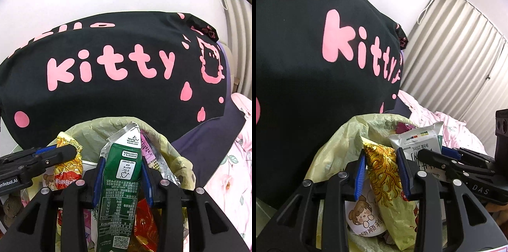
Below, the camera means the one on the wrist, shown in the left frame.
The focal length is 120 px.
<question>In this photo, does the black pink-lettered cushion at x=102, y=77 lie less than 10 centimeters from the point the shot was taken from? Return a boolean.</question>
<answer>False</answer>
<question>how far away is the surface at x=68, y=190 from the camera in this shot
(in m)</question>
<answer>0.060</answer>
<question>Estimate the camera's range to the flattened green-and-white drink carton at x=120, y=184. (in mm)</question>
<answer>94</answer>
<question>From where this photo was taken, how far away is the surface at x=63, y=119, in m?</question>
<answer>0.190</answer>
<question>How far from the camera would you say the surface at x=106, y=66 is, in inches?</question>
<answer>7.5</answer>
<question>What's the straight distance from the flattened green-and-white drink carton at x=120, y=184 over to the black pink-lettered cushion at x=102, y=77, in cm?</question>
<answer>17.1</answer>
